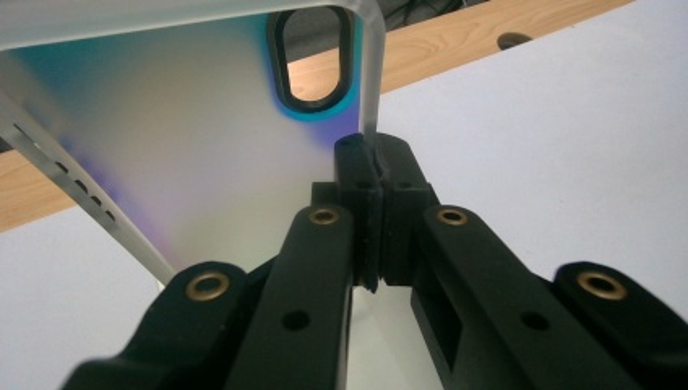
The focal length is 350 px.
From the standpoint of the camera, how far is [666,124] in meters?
0.327

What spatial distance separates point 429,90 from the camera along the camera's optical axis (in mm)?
333

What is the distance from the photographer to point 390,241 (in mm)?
91

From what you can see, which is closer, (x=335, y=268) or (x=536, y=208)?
(x=335, y=268)

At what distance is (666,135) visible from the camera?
320 millimetres

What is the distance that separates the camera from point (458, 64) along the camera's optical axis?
0.384 meters

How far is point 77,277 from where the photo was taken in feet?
0.756

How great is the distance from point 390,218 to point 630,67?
42.3 centimetres

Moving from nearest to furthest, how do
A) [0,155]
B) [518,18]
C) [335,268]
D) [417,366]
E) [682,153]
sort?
[335,268] < [417,366] < [0,155] < [682,153] < [518,18]

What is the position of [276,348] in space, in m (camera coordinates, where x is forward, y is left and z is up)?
(0.050, 0.010, -0.022)

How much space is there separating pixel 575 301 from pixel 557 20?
499mm

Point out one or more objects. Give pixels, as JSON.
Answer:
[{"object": "tray wall", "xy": [195, 122]}]

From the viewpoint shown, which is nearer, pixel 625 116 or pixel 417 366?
pixel 417 366

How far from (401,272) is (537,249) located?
8.20 inches

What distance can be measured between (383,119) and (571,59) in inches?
8.87

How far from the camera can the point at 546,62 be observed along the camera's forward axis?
1.190 feet

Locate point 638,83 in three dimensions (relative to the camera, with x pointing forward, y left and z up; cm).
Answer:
(35.4, -29.8, 11.3)

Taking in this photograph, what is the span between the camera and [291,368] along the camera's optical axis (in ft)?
0.153
